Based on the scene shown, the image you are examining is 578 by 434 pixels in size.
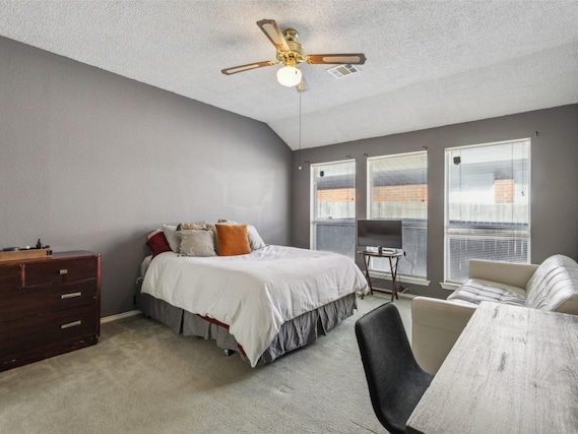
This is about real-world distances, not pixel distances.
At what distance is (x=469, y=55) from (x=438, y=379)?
317 centimetres

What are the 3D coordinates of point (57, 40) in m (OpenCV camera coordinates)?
(-2.13, -1.63, 2.80)

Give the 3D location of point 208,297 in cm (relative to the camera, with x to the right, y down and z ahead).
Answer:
(-71, 71, 267)

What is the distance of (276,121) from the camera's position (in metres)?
5.22

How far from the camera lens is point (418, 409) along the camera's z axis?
2.45ft

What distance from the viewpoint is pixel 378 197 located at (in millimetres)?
4984

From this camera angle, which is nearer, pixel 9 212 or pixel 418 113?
pixel 9 212

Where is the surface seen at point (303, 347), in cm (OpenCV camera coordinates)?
(13, 122, 283)

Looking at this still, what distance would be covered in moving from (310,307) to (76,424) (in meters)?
1.79

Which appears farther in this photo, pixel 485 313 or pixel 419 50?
pixel 419 50

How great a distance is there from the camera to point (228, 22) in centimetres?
248

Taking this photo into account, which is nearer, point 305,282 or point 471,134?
point 305,282

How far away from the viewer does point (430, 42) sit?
2697 millimetres

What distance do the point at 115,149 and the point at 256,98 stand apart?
1902mm

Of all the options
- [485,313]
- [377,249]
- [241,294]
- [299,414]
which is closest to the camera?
[485,313]

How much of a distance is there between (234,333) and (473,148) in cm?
386

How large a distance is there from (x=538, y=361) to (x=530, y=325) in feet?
1.28

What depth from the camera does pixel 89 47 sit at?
2915mm

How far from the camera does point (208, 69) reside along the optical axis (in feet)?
10.9

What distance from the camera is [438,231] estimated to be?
429cm

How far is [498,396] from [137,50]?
3.62 m

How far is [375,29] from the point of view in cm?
254

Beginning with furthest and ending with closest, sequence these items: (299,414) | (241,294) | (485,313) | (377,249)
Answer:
(377,249), (241,294), (299,414), (485,313)
